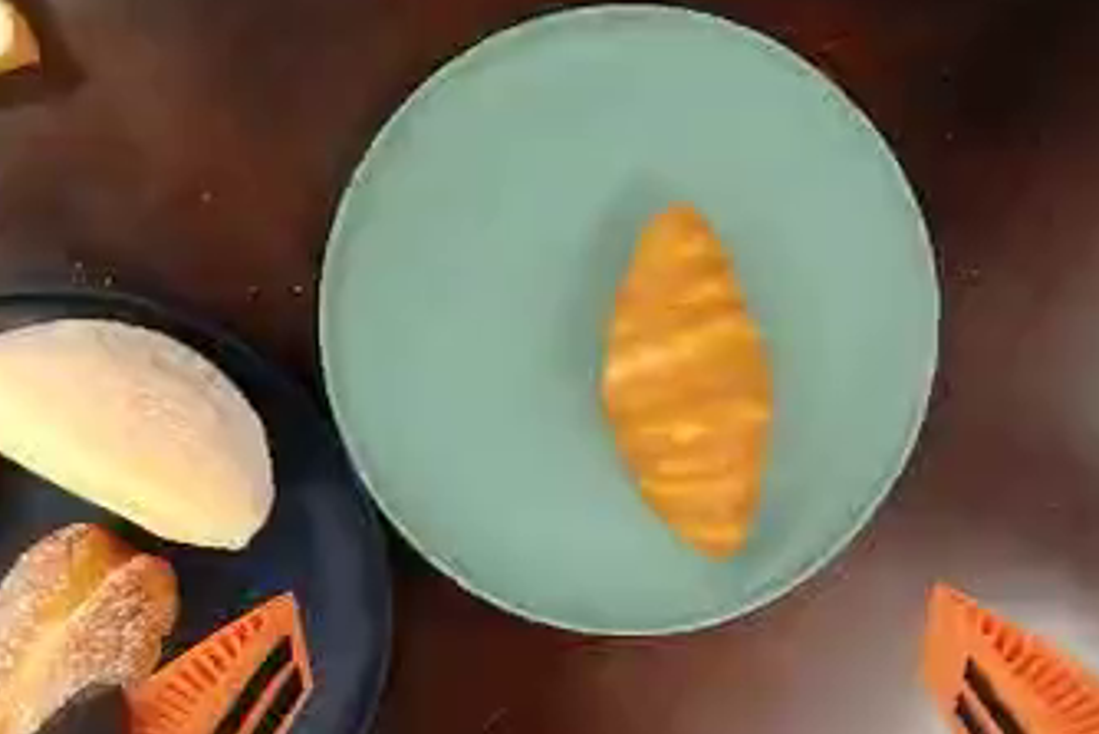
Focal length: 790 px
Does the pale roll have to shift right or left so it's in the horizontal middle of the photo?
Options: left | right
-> right
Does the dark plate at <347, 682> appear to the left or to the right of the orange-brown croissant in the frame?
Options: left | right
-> left
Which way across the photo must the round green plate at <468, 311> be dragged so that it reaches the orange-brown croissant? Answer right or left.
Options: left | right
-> right
